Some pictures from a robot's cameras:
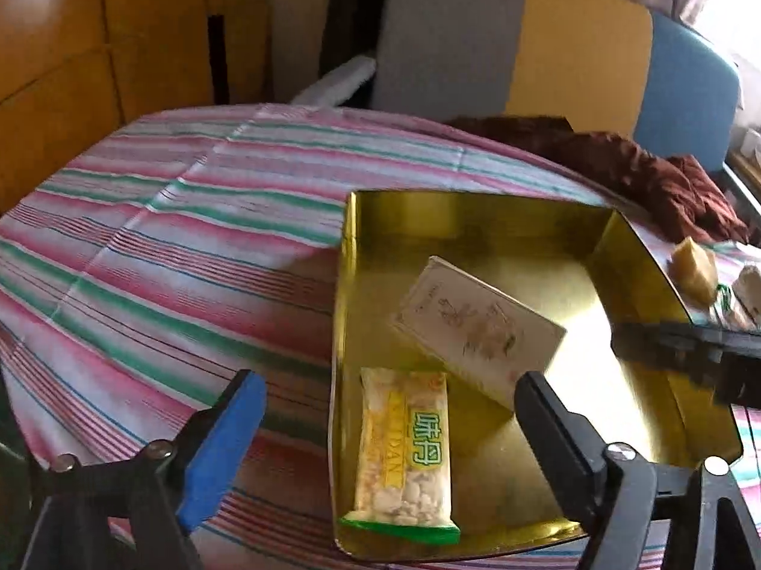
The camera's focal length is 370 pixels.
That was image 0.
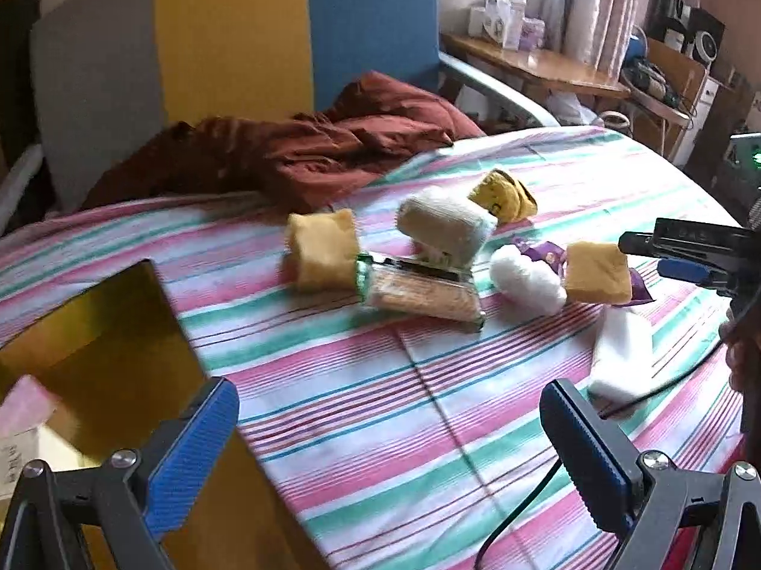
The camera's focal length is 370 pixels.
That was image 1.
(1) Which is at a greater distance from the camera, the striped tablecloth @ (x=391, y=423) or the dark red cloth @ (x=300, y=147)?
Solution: dark red cloth
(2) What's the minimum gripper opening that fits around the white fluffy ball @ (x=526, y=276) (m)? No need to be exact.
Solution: 0.04
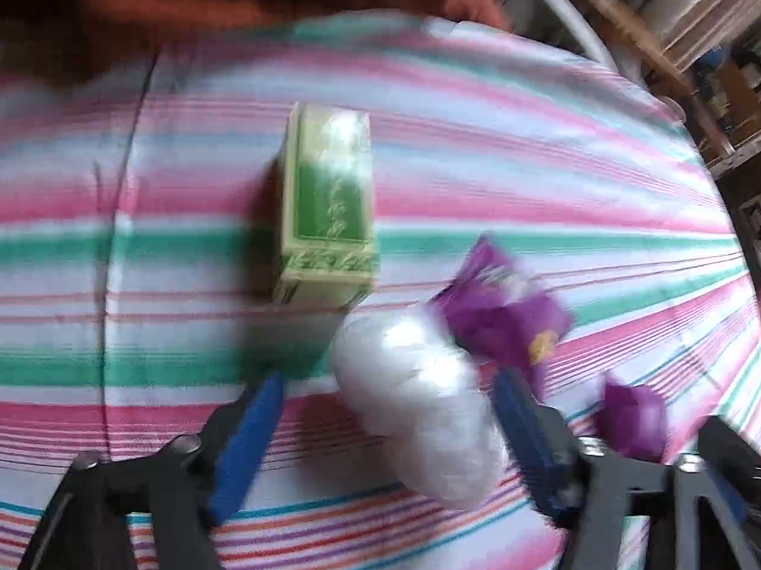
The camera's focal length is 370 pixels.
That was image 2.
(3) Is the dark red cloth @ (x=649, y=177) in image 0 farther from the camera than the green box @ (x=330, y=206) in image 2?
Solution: Yes.
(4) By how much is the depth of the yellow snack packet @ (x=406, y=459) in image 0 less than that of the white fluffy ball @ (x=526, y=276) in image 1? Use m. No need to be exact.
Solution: 0.12
